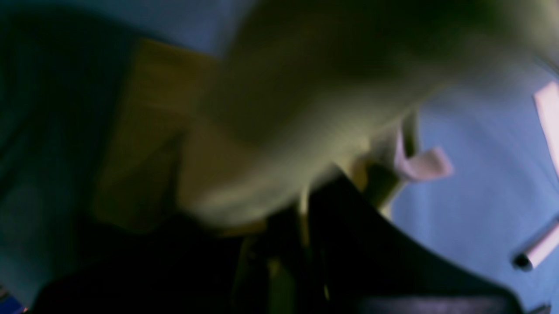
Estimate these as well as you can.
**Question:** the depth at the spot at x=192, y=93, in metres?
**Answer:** 0.171 metres.

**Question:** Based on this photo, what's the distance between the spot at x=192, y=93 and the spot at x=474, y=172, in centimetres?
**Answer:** 30.1 centimetres.

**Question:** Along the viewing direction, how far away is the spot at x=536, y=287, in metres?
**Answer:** 0.287 metres.

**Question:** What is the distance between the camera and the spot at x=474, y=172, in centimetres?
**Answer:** 26.4 centimetres.

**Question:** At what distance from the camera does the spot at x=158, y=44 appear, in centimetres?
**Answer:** 18.0 centimetres.

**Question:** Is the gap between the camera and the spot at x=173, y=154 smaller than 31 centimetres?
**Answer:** Yes.

